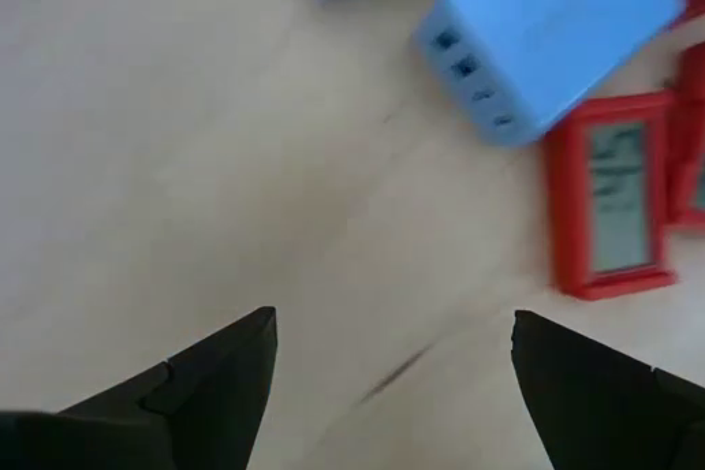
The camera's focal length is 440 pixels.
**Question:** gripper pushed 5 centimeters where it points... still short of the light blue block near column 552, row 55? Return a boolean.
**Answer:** false

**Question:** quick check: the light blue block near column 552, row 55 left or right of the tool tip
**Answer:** Pretty sure it's right.

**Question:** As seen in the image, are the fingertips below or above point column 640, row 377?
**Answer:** The fingertips appear above point column 640, row 377 in the image.

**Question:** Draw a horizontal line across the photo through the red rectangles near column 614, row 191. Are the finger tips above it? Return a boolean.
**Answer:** False.

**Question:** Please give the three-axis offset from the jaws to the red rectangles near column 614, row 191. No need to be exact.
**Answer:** Should be 7 centimeters to the right, 3 centimeters up and 4 centimeters forward.

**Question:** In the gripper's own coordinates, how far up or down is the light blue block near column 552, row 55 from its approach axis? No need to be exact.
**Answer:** Jog 6 centimeters up.

